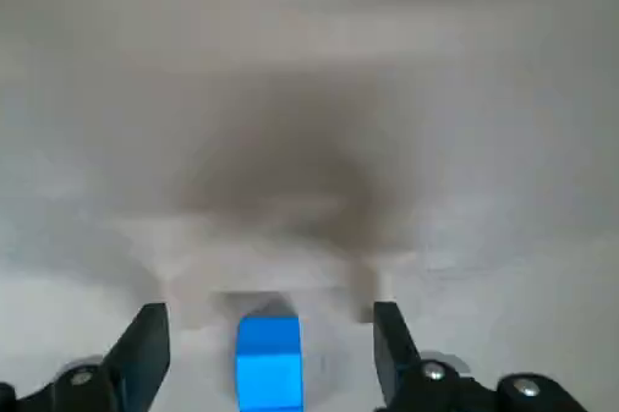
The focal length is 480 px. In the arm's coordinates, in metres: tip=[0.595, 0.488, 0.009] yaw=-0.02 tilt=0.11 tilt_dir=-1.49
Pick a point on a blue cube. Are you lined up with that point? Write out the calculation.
Blue cube: at (268, 364)
Where the gripper would land: (274, 314)
Offset right in the image ≈ -0.002 m
Offset up in the image ≈ -0.005 m
Image right, in the arm's axes = (cos(yaw), sin(yaw)) = (cos(-0.02), sin(-0.02)) = (1.000, -0.020)
Image up, in the arm's axes = (-sin(yaw), cos(yaw)) = (0.020, 1.000)
Move = offset right × image right + offset up × image up = -0.002 × (1.000, -0.020) + (-0.005) × (0.020, 1.000) = (-0.002, -0.005) m
New position = tip + move = (0.595, 0.488) + (-0.002, -0.005) = (0.593, 0.483) m
Distance to move = √((-0.002)² + (-0.005)²) = 0.005 m
Lined up (within 0.02 m)? 0.005 < 0.02, so yes
